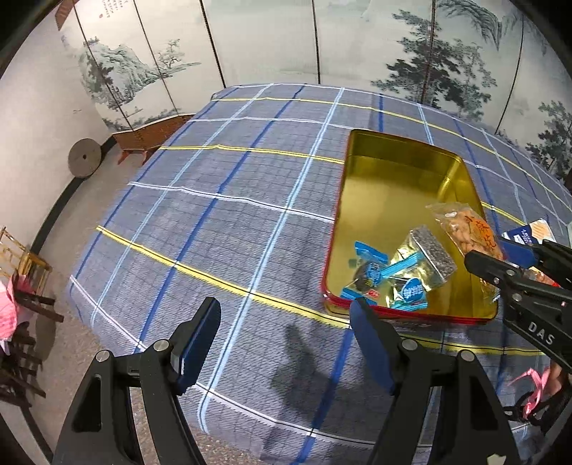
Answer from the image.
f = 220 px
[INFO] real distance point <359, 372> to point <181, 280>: 8.2 in
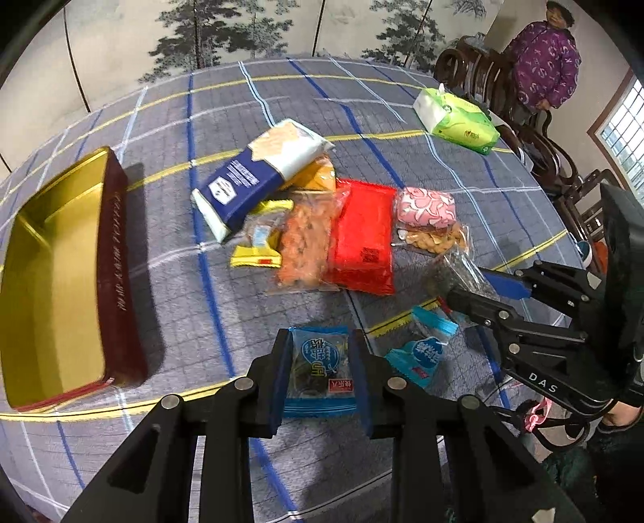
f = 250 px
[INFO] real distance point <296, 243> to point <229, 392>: 4.9 in
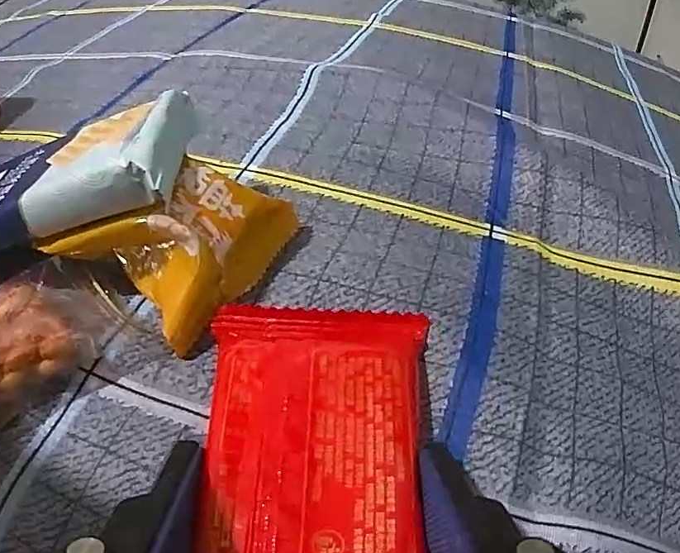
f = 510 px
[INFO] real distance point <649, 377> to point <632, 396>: 0.5 in
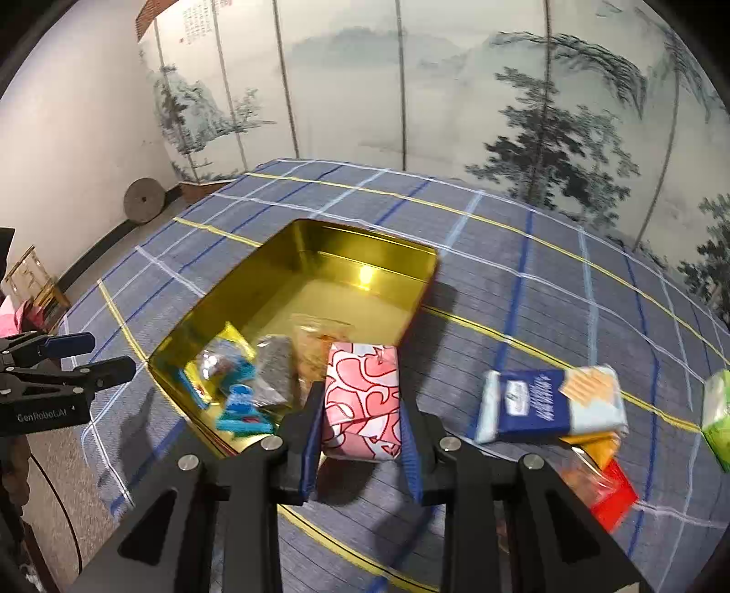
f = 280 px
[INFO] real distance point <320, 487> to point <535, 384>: 6.9 in
